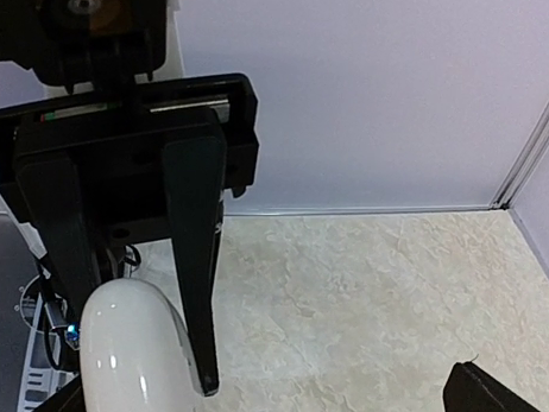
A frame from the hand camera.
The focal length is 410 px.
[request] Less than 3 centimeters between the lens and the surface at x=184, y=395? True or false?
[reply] false
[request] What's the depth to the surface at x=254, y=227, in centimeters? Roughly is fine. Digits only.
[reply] 62
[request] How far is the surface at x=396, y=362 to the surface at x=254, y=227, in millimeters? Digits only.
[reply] 290
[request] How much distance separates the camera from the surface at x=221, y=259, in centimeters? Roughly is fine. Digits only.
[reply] 57
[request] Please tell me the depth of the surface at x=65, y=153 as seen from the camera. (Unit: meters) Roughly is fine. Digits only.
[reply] 0.11
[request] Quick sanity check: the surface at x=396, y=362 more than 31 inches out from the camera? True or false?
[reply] false
